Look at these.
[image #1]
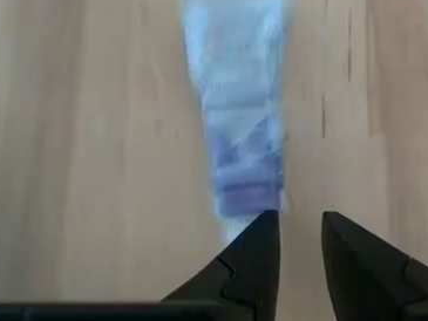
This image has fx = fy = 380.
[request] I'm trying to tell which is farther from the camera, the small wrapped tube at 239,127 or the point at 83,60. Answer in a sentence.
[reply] My answer is the point at 83,60.
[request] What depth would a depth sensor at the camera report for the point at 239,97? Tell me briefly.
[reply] Close to 12.2 centimeters.
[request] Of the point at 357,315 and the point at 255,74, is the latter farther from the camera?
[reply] Yep.
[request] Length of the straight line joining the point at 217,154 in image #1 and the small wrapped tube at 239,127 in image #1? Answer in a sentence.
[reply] It comes to 1.1 centimeters.
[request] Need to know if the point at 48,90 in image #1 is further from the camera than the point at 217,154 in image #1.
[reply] Yep.
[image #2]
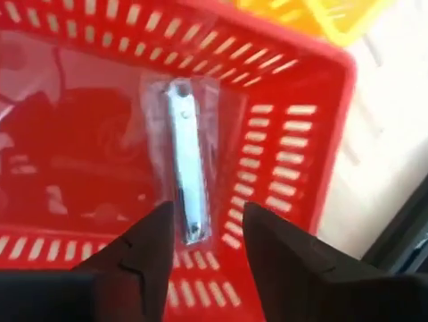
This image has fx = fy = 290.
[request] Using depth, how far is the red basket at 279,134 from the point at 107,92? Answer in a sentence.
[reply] That's roughly 7.9 centimeters.
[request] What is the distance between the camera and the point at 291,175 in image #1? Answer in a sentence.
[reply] It's 13.0 centimeters away.
